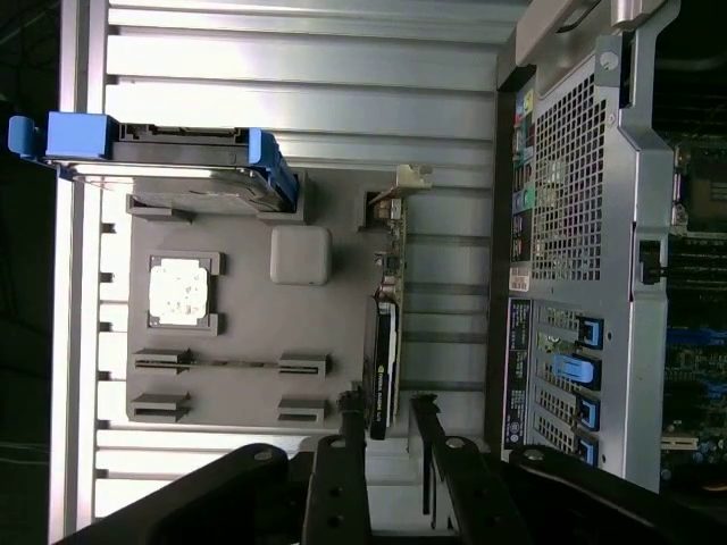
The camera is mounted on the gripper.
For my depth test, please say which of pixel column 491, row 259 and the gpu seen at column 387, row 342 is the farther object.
pixel column 491, row 259
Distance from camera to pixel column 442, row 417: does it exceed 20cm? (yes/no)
Yes.
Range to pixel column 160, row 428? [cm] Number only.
36.3
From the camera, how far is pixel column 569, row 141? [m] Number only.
0.261
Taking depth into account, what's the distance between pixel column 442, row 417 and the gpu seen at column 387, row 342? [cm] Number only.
11.9
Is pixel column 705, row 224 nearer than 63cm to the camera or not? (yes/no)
Yes.
